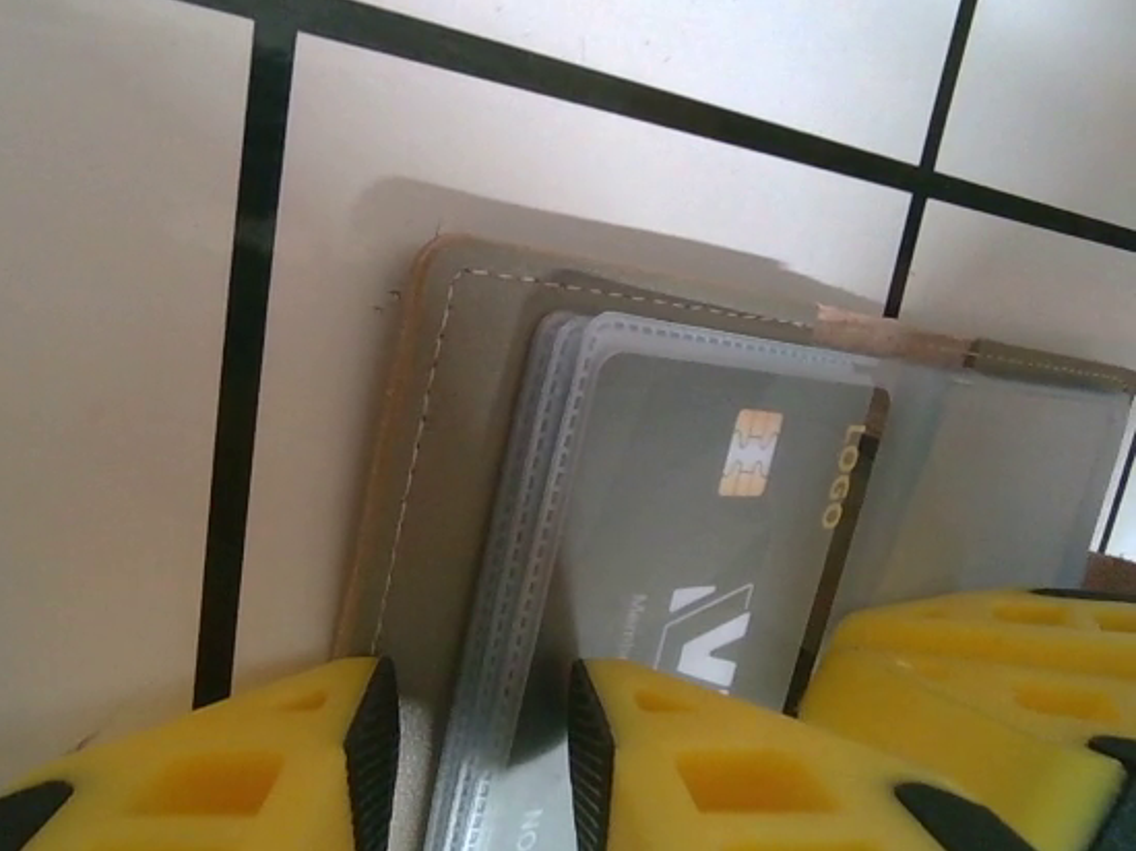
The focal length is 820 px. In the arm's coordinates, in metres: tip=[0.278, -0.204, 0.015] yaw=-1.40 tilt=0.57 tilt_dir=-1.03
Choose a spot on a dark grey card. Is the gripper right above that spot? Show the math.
Dark grey card: pixel (723, 517)
Spot straight below the gripper: (483, 694)
Error right in the picture ≈ 0.032 m
Error up in the picture ≈ 0.016 m
Picture right, in the arm's axes = (cos(yaw), sin(yaw)) = (cos(-1.40), sin(-1.40)) = (0.170, -0.985)
Picture up, in the arm's axes = (-sin(yaw), cos(yaw)) = (0.985, 0.170)
Move = error right · picture right + error up · picture up = 0.032 · (0.170, -0.985) + 0.016 · (0.985, 0.170) = (0.021, -0.029) m
New position = tip + move = (0.278, -0.204) + (0.021, -0.029) = (0.299, -0.233) m
Distance to move = √(0.021² + (-0.029)²) = 0.036 m
Lined up (within 0.02 m)? 0.036 ≥ 0.02, so no
